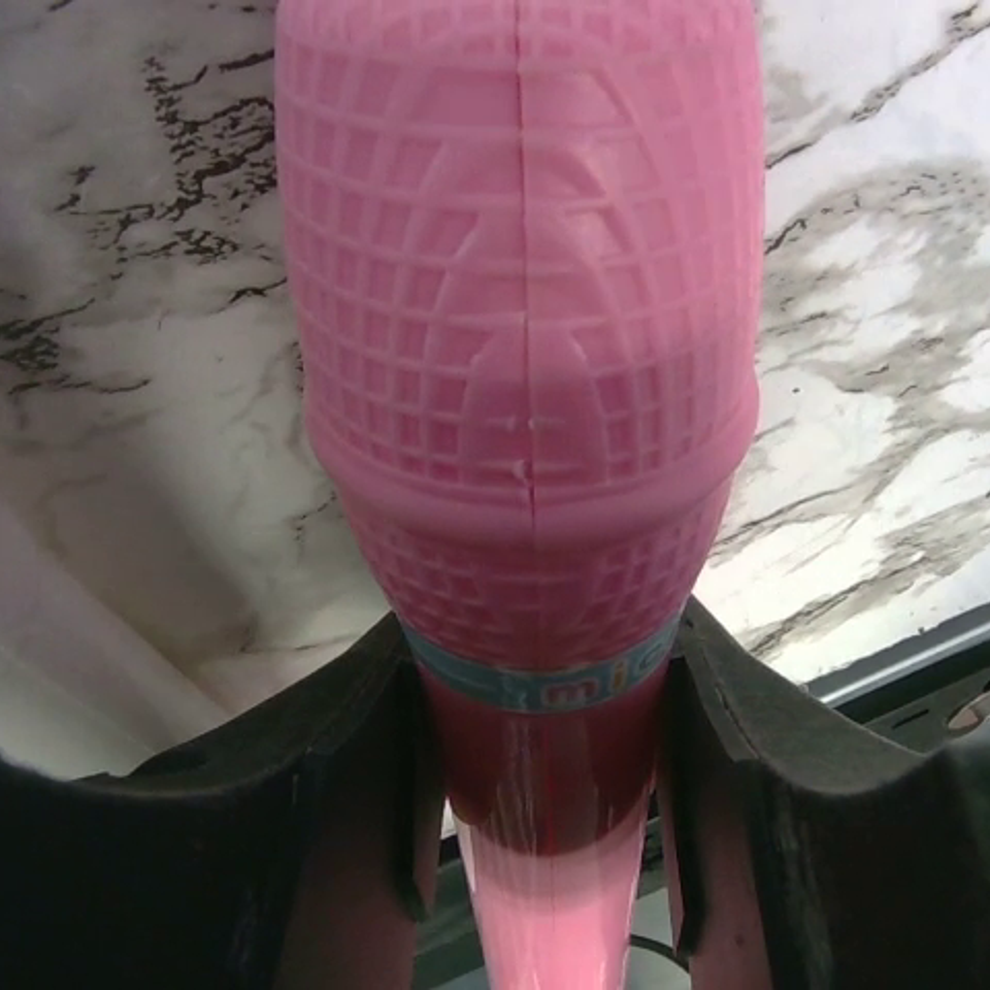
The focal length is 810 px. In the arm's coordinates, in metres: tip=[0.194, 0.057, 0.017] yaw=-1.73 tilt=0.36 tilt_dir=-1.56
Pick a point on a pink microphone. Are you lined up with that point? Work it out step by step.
Pink microphone: pixel (522, 310)
Spot straight below the gripper: (537, 567)
Error right in the picture ≈ -0.011 m
Error up in the picture ≈ 0.087 m
Picture right, in the arm's axes = (cos(yaw), sin(yaw)) = (cos(-1.73), sin(-1.73)) = (-0.159, -0.987)
Picture up, in the arm's axes = (-sin(yaw), cos(yaw)) = (0.987, -0.159)
Move = error right × picture right + error up × picture up = -0.011 × (-0.159, -0.987) + 0.087 × (0.987, -0.159) = (0.088, -0.003) m
Target = tip + move = (0.194, 0.057) + (0.088, -0.003) = (0.282, 0.054) m
Distance to move = √(0.088² + (-0.003)²) = 0.088 m
Lined up (within 0.02 m)? 0.088 ≥ 0.02, so no
